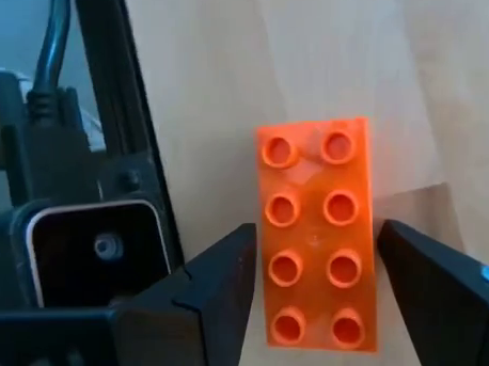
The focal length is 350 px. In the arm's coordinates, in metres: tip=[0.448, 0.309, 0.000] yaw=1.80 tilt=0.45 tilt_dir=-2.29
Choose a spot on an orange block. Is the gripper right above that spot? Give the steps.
Orange block: at (312, 153)
Spot straight below the gripper: (326, 236)
Gap right in the picture ~ 0.000 m
Gap up in the picture ~ 0.025 m
Picture right, in the arm's axes = (cos(yaw), sin(yaw)) = (cos(1.80), sin(1.80)) = (-0.227, 0.974)
Picture up, in the arm's axes = (-sin(yaw), cos(yaw)) = (-0.974, -0.227)
Move = gap right * picture right + gap up * picture up = 0.000 * (-0.227, 0.974) + 0.025 * (-0.974, -0.227) = (-0.024, -0.006) m
New position = tip + move = (0.448, 0.309) + (-0.024, -0.006) = (0.424, 0.303) m
Distance to move = sqrt((-0.024)**2 + (-0.006)**2) = 0.025 m
Lined up (within 0.02 m)? 0.025 >= 0.02, so no
